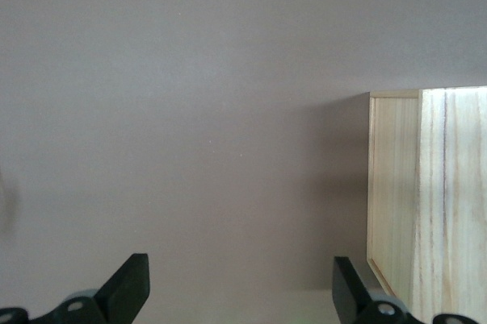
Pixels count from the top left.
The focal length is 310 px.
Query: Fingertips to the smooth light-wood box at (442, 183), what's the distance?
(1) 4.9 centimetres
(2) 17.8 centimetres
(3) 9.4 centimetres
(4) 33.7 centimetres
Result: (4)
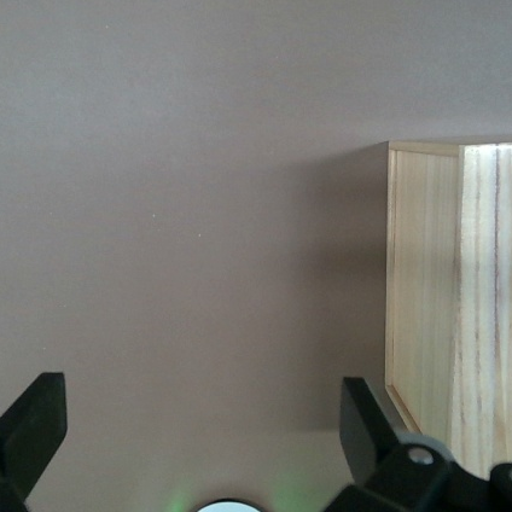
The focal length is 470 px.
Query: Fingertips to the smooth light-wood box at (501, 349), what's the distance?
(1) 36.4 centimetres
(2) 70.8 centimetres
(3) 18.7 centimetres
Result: (1)
